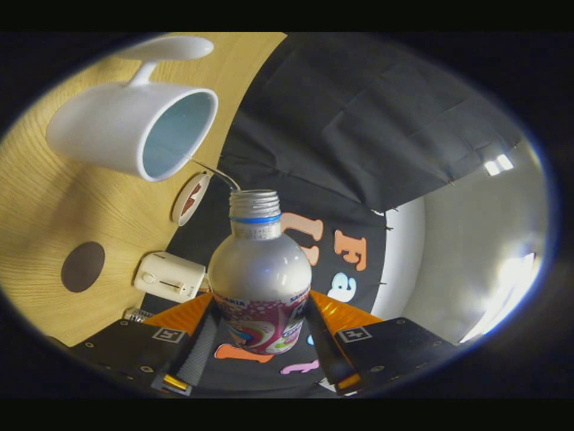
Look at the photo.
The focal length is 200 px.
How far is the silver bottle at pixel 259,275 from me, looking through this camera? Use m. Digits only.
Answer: 0.093
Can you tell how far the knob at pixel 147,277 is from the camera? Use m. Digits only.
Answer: 0.362
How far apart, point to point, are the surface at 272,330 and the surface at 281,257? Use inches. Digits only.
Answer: 2.3
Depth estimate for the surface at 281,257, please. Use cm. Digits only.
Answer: 10.0
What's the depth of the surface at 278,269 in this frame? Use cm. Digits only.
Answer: 9.7
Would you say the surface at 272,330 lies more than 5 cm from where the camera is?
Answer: Yes
